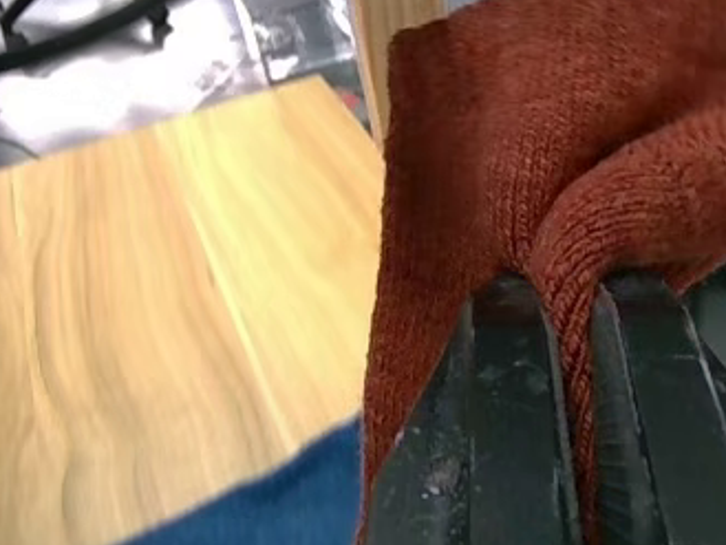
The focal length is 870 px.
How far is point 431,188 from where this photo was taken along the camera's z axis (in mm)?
113

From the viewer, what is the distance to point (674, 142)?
94mm

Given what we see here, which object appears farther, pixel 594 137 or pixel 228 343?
pixel 228 343

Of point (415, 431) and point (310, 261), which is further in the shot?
point (310, 261)

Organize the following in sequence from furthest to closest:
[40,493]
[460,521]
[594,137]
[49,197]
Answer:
[49,197] → [40,493] → [594,137] → [460,521]

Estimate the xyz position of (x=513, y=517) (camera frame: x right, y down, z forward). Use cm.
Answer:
(1.1, 1.7, 6.3)

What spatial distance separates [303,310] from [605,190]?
31.8 centimetres

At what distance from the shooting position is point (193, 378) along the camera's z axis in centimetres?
38.4

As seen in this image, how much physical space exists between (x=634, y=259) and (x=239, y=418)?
0.931 feet

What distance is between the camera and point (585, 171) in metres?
0.099

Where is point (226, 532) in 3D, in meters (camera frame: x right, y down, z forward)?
(-0.044, 0.086, 0.303)

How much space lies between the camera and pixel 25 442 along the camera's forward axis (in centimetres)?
37.2

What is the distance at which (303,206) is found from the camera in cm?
46.9

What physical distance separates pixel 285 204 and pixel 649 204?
38.9 centimetres

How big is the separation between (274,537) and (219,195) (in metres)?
0.234

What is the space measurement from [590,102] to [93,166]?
464 millimetres

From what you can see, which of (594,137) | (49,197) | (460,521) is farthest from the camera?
(49,197)

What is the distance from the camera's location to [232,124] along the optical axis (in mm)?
539

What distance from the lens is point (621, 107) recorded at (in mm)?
98

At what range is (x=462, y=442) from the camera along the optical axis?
0.071 meters

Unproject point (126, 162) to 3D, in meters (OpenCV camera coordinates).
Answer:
(-0.136, -0.065, 0.521)
